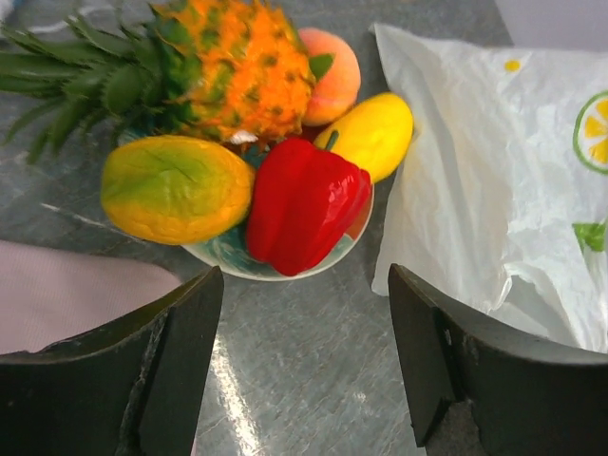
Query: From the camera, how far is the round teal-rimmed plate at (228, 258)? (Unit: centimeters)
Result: 25.7 cm.
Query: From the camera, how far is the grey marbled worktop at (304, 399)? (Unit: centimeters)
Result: 28.7 cm.
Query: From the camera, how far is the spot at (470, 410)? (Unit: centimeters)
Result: 7.5 cm.
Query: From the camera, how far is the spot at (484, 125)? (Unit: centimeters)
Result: 28.1 cm.
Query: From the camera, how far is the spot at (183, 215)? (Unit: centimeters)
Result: 18.8 cm.
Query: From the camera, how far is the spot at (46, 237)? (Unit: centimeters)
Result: 22.7 cm.
